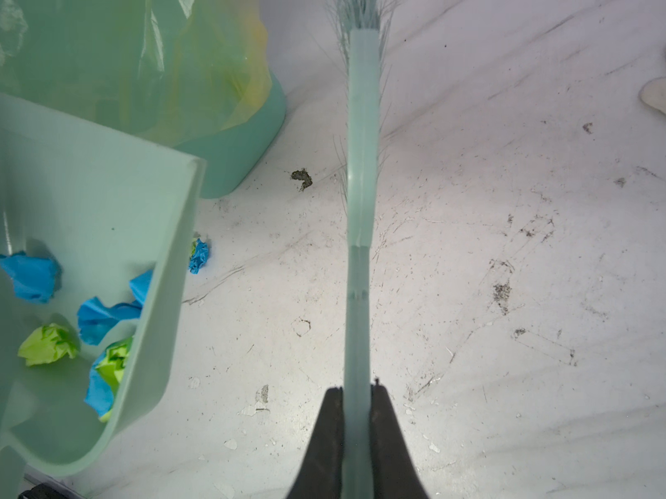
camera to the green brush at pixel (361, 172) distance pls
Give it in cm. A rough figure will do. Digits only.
9
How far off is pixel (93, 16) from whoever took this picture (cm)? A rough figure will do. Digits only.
18
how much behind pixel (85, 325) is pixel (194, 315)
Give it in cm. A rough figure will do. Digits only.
24
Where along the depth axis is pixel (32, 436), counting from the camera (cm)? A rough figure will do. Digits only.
13
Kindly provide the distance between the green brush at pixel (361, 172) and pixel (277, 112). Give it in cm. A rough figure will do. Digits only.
31
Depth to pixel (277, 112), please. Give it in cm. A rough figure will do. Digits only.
35
